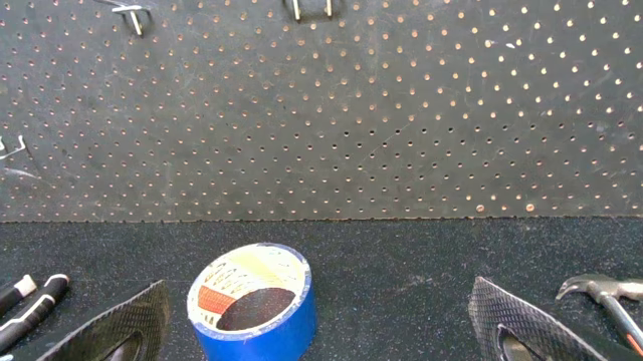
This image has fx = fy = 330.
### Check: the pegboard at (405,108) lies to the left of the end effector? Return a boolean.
False

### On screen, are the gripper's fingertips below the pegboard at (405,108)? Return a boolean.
True

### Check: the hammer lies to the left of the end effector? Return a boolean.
False

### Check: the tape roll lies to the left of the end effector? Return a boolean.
True

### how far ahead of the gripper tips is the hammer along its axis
Approx. 113mm

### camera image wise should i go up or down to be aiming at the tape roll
Down

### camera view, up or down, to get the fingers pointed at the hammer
Down

